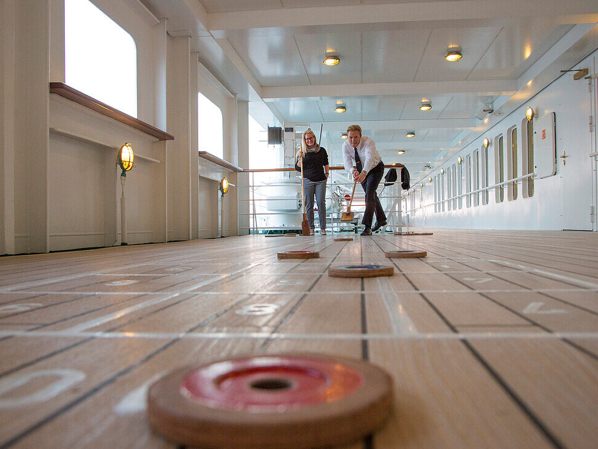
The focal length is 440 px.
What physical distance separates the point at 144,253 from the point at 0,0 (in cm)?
151

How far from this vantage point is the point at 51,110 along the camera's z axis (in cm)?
265

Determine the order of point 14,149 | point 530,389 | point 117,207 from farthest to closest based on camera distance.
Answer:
point 117,207 > point 14,149 > point 530,389

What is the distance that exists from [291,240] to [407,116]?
5389mm

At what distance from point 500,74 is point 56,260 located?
6279 mm

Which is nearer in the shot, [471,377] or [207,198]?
[471,377]

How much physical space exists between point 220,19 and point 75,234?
2.70m

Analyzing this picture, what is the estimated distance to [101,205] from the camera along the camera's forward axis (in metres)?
3.30

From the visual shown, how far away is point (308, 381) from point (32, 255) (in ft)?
8.34

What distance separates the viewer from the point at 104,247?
3292 millimetres

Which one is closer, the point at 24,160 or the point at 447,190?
the point at 24,160

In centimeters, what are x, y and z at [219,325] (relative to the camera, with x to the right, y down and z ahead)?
(-11, 14, 61)

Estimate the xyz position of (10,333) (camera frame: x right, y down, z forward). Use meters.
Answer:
(-0.39, 0.15, 0.59)

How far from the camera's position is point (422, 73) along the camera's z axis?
6083 mm

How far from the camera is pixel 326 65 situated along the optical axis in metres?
5.74

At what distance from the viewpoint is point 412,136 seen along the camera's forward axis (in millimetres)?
10221

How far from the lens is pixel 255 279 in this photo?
3.76 feet

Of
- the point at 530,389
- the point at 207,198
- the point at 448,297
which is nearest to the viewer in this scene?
the point at 530,389

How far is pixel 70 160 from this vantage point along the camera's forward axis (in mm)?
2930

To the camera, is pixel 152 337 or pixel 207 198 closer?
pixel 152 337

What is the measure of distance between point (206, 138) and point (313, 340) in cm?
543

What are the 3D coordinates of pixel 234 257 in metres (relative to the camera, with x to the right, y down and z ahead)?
(-0.30, 0.15, 2.01)

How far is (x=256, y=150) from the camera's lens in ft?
34.0
